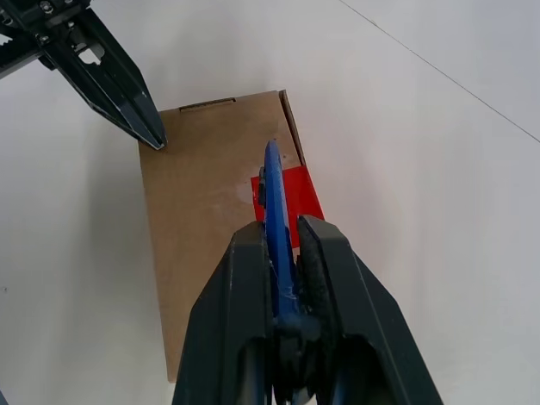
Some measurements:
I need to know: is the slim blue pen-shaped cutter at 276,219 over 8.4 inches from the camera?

no

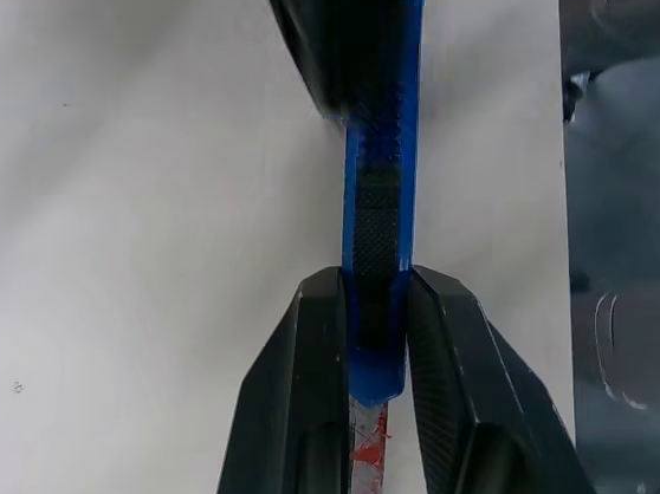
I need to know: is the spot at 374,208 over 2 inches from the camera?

yes

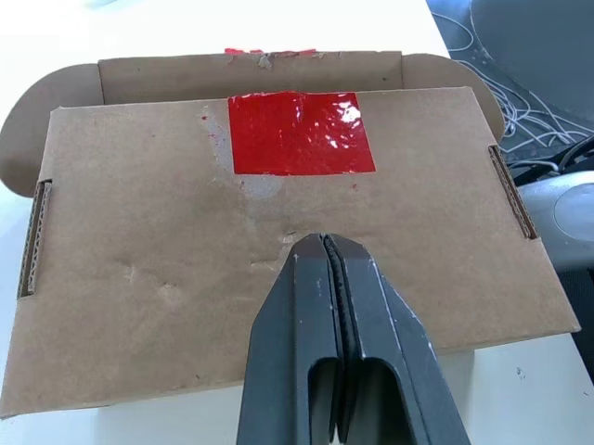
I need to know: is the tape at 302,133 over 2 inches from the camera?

yes

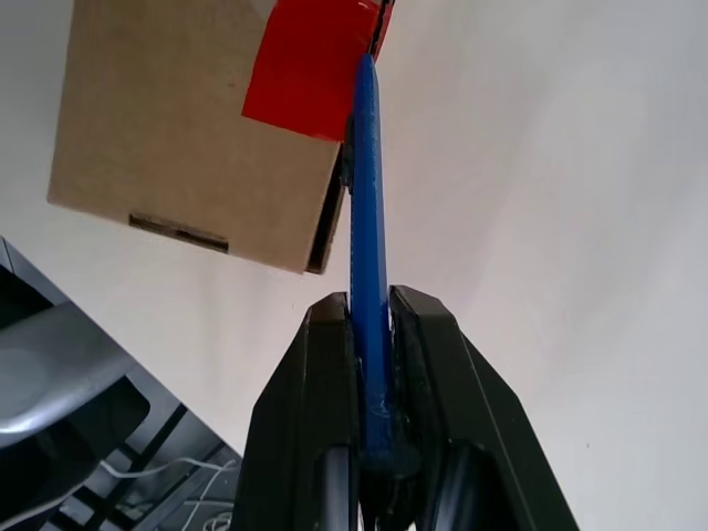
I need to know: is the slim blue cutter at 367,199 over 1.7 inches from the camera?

yes

